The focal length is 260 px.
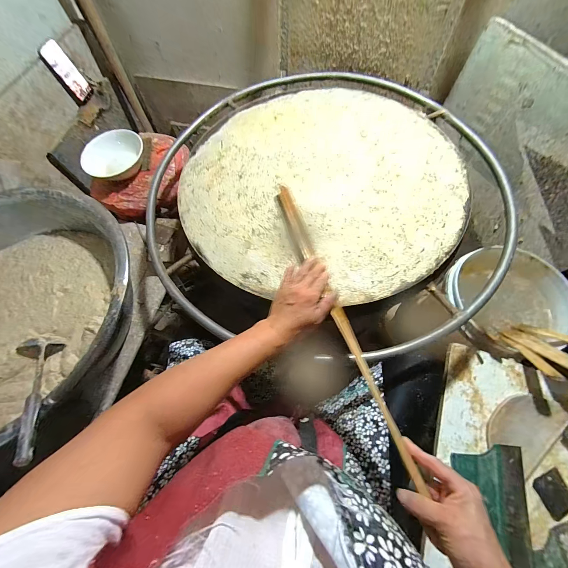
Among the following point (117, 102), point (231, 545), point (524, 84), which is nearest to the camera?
point (231, 545)

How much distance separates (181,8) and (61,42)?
1.330ft

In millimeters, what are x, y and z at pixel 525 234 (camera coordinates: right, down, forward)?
(706, -145, 771)

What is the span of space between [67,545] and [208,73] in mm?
1252

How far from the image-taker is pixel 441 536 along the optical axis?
29.5cm

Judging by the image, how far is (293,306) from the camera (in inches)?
16.19

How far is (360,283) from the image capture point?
484 millimetres

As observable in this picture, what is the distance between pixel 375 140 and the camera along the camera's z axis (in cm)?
63.3

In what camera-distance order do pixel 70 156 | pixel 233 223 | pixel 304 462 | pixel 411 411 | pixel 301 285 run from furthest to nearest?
pixel 70 156
pixel 233 223
pixel 411 411
pixel 301 285
pixel 304 462

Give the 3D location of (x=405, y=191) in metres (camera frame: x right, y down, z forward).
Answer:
(0.261, -0.198, 0.565)

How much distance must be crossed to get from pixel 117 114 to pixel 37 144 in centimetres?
33.9

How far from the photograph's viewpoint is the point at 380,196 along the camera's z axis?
0.564m

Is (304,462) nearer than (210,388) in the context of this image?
Yes

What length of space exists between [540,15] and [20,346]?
57.78 inches

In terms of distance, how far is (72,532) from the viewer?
15.6 centimetres

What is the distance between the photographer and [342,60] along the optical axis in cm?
83.5

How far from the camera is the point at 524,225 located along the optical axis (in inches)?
30.23

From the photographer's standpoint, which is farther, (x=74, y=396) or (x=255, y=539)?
(x=74, y=396)

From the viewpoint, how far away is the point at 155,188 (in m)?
0.666

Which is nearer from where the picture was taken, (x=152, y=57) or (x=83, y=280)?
(x=83, y=280)

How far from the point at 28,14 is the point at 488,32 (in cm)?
128.0

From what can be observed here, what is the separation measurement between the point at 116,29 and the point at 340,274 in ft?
3.790

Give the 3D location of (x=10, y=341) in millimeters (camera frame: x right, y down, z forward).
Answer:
(-651, 137, 628)
